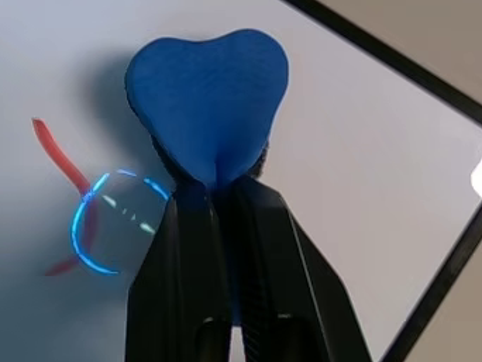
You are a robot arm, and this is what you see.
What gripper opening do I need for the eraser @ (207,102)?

Approximately 0.035 metres.

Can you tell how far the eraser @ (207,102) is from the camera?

0.134 metres or so.

